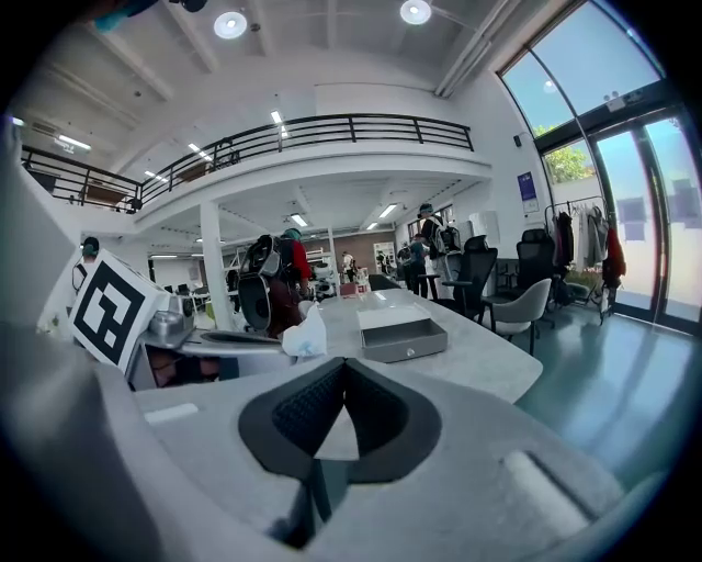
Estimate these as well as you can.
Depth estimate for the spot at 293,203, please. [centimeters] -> 370.4 centimeters from the camera.
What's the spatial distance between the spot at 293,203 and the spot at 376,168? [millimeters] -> It's about 2272 millimeters.
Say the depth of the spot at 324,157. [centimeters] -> That's 217.8 centimeters.
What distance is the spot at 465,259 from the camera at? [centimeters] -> Estimated at 152.7 centimeters.
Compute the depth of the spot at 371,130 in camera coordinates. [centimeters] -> Close to 236.7 centimeters.
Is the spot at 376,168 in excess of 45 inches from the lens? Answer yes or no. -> yes
